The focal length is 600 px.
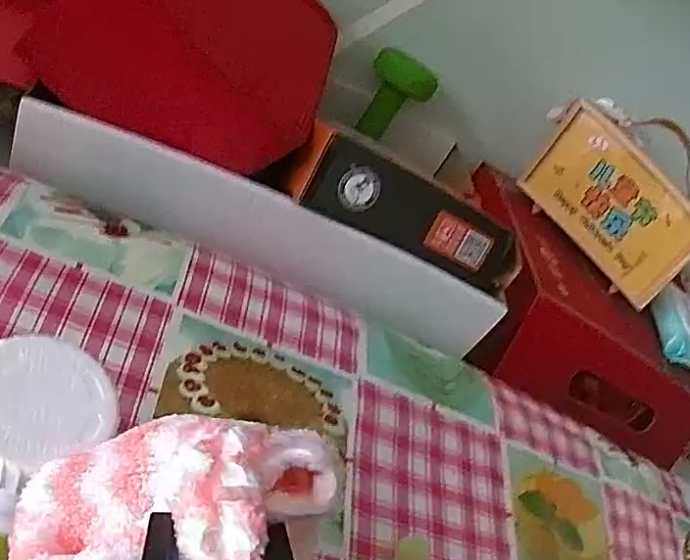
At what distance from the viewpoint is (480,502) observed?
1.202 ft

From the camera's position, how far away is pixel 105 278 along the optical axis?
13.01 inches

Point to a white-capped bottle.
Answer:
(33, 429)

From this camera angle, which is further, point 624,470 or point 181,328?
point 624,470

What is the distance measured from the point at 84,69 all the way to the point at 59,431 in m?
0.310

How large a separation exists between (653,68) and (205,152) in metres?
0.574

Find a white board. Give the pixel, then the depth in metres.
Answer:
(261,223), 0.433 metres

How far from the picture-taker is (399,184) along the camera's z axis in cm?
43.8

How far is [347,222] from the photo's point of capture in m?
0.440

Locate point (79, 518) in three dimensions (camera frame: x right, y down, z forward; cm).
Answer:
(-5.5, 5.0, 11.0)

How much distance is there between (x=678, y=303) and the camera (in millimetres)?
664

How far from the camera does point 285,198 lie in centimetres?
42.8

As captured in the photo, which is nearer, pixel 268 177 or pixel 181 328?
pixel 181 328

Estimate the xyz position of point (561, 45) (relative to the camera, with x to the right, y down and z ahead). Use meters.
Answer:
(0.266, -0.281, 0.649)

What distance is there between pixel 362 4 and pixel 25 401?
60.1 cm

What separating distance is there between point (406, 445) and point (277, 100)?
25.1 centimetres

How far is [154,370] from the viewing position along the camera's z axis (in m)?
0.307

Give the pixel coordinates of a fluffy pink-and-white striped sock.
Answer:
(152, 489)

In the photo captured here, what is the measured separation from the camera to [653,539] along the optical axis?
0.449 m

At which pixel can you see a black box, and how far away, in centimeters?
(408, 203), 44.5 centimeters
